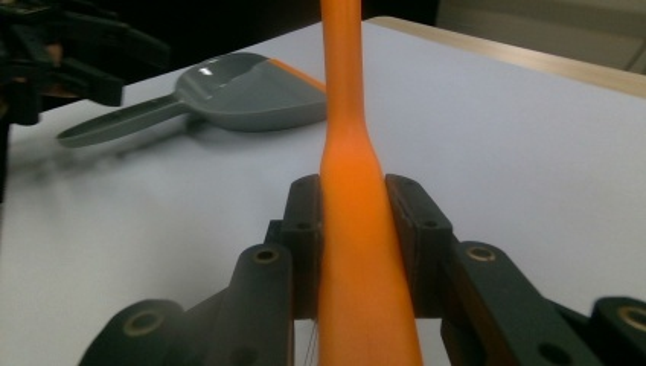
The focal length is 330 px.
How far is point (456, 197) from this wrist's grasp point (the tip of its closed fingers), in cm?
14.3

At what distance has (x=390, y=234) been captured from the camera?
8.3cm

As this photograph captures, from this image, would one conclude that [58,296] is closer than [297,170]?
Yes

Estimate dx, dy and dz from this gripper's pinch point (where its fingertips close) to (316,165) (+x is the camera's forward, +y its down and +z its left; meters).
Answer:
(0.160, -0.020, 0.014)

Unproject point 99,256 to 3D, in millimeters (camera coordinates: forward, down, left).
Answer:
(223, 51, 151)

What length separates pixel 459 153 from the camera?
0.26 metres

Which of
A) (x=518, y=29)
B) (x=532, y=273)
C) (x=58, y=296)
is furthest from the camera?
(x=518, y=29)

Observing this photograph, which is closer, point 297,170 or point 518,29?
point 297,170

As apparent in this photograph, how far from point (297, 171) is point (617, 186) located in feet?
0.73

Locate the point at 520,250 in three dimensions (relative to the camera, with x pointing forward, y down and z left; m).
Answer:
(0.192, 0.040, -0.115)

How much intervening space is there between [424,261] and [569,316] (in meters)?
0.03

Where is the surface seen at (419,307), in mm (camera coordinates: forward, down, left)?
(76, 29, -22)

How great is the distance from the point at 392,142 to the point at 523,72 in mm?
190

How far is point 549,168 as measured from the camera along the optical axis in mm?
240

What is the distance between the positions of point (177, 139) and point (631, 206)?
14.25 inches

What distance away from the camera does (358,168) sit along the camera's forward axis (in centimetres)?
8.8

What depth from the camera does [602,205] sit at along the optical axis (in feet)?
0.69

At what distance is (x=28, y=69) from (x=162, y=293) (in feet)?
0.57

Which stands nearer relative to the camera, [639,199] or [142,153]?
[639,199]

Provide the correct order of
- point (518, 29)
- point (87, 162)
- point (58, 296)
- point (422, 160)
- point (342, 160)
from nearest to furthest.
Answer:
point (342, 160) < point (58, 296) < point (422, 160) < point (87, 162) < point (518, 29)

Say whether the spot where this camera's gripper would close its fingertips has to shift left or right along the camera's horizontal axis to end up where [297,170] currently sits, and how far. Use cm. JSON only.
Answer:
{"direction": "left", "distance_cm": 2.9}

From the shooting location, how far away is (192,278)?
0.20 metres

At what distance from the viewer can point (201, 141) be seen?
319mm

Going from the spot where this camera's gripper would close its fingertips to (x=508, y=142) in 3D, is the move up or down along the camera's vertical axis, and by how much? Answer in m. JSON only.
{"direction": "up", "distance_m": 0.039}

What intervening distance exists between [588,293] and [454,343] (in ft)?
0.50

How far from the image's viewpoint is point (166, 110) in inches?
11.91

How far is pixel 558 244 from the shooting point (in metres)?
0.19
